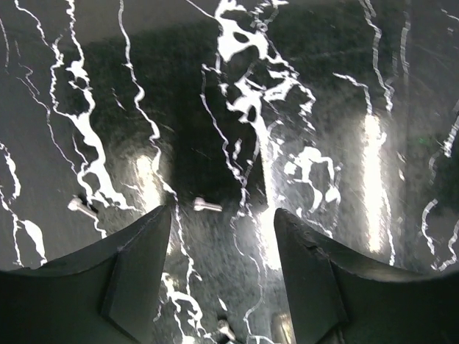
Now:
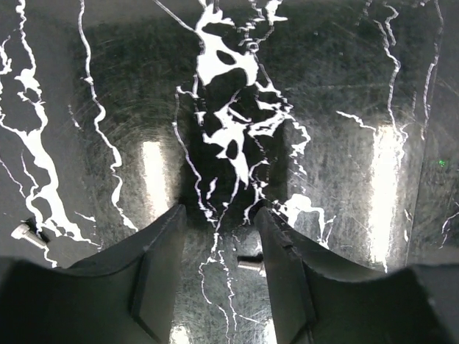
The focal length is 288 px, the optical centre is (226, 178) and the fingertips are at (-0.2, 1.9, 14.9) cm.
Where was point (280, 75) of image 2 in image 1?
[286, 48]
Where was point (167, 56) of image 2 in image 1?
[192, 39]
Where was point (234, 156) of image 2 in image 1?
[253, 119]
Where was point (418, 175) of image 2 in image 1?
[405, 120]
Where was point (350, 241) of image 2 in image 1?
[357, 185]
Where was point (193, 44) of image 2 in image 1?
[213, 28]
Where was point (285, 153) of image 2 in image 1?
[296, 113]
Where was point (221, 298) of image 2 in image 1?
[251, 249]
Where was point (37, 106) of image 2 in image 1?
[86, 92]
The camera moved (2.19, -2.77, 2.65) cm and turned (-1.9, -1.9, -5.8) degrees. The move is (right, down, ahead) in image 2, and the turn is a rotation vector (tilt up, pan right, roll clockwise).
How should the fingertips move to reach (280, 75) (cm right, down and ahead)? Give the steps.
Match in image 1: (286, 48)
Lens distortion: small
With the camera's turn undone = (286, 48) rotated by (1.9, 1.9, 5.8) degrees = (311, 43)
Disparity in y = 43 - 75 = -32 px
Pixels from centre = 43 - 178 = -135 px
Depth = (focal length × move down - pixels from centre × move ahead) / disparity = (288 × (-2.77) - (-135) × 2.65) / (-32) = (-797.76 - (-357.75)) / (-32) = -440.01 / (-32) = 13.8 cm
Right of the camera = (x - centre x) × depth / focal length = (280 - 226) × 13.8 / 288 = 2.6 cm
Down from the camera = (y - centre y) × depth / focal length = (75 - 178) × 13.8 / 288 = -4.9 cm
Offset = (right, down, depth) - fingertips = (2.6, -4.9, 13.8) - (-0.2, 1.9, 14.9) = (2.8, -6.8, -1.1) cm
Would closing now pinch that exact spot? no
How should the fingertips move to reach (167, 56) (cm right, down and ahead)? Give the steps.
Match in image 1: (192, 39)
Lens distortion: small
With the camera's turn undone = (192, 39) rotated by (1.9, 1.9, 5.8) degrees = (216, 25)
Disparity in x = 216 - 167 = 49 px
Pixels from centre = 216 - 226 = -10 px
Depth = (focal length × move right - pixels from centre × move ahead) / disparity = (288 × 2.19 - (-10) × 2.65) / 49 = (630.72 - (-26.5)) / 49 = 657.22 / 49 = 13.4 cm
Right of the camera = (x - centre x) × depth / focal length = (167 - 226) × 13.4 / 288 = -2.7 cm
Down from the camera = (y - centre y) × depth / focal length = (56 - 178) × 13.4 / 288 = -5.7 cm
Offset = (right, down, depth) - fingertips = (-2.7, -5.7, 13.4) - (-0.2, 1.9, 14.9) = (-2.5, -7.6, -1.5) cm
Would closing now pinch that exact spot? no
